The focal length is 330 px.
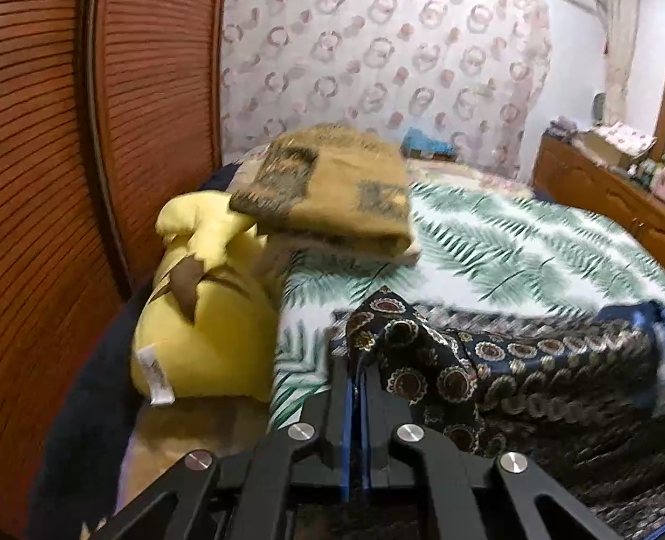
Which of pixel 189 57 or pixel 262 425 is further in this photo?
pixel 189 57

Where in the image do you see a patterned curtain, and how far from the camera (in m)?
(381, 43), 1.816 m

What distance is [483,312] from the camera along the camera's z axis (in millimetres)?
312

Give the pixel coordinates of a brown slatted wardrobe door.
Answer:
(21, 183)

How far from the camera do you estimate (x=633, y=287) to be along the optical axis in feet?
1.199

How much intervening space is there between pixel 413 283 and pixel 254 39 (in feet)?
7.261

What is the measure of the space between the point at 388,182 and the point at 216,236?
27.1 centimetres

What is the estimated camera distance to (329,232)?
336 millimetres

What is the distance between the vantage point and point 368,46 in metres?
1.833

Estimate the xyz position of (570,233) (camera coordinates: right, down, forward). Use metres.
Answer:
(0.422, -0.071, 0.482)

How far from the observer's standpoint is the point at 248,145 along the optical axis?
2.227 metres

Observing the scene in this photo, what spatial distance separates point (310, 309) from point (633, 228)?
6.257 ft

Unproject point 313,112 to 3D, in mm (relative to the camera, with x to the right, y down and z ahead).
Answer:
(-142, -1078, 2101)

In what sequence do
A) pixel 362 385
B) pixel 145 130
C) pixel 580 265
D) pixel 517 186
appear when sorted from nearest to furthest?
pixel 362 385, pixel 580 265, pixel 145 130, pixel 517 186

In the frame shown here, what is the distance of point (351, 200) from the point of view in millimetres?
356

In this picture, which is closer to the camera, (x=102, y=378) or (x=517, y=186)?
(x=102, y=378)

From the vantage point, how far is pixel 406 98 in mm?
2040

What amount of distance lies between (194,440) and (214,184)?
3.057 ft

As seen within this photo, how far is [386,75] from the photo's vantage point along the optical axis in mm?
1949

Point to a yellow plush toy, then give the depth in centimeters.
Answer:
[199, 323], 39.0 centimeters

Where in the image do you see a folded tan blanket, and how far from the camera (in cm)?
(327,193), 37.5 cm
